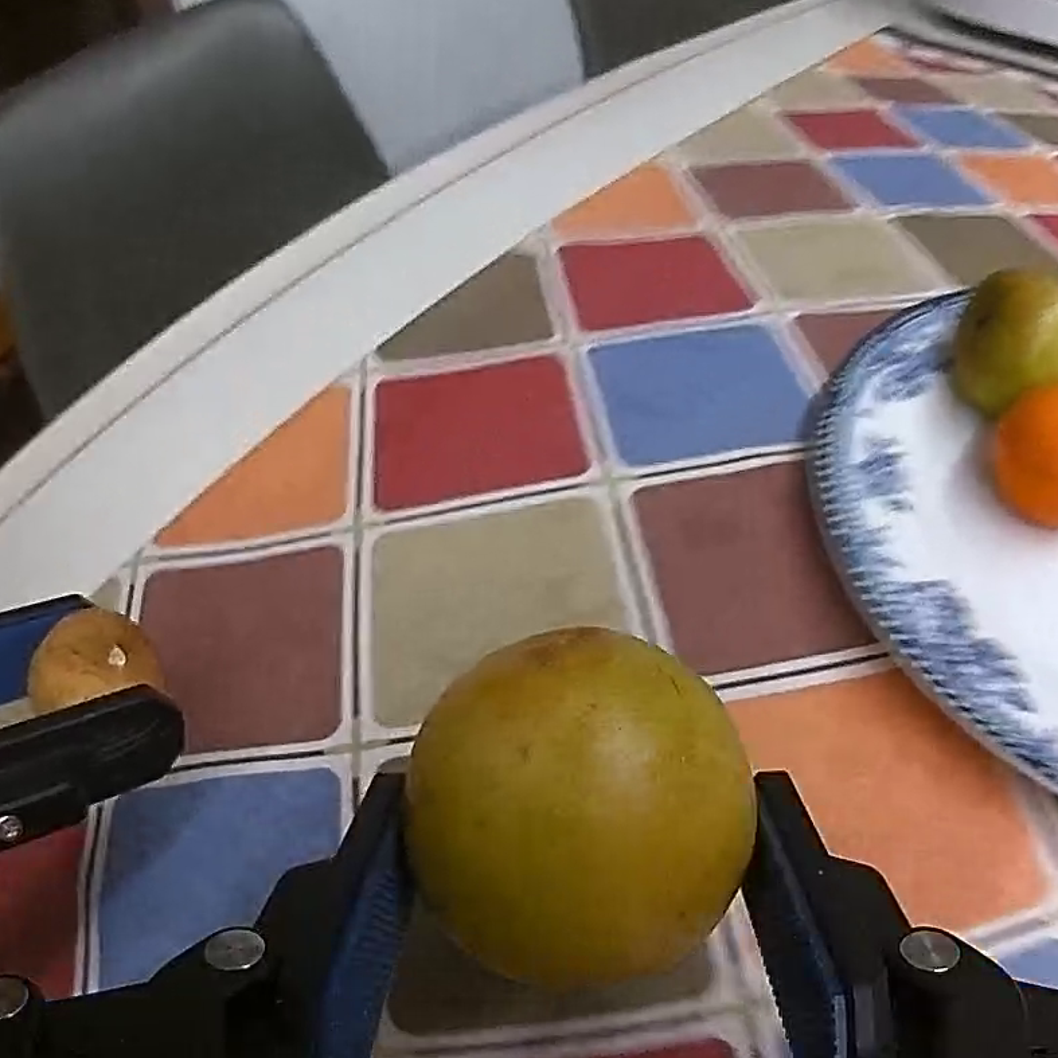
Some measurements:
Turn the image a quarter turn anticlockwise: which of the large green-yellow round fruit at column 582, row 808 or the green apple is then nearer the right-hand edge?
the large green-yellow round fruit
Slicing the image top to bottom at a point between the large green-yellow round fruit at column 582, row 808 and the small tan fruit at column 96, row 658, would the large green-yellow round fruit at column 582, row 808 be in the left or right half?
right
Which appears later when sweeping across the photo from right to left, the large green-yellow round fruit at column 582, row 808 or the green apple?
the large green-yellow round fruit
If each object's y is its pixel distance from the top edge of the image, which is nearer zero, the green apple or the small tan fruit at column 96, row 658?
the green apple
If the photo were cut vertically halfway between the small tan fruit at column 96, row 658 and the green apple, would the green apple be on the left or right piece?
right
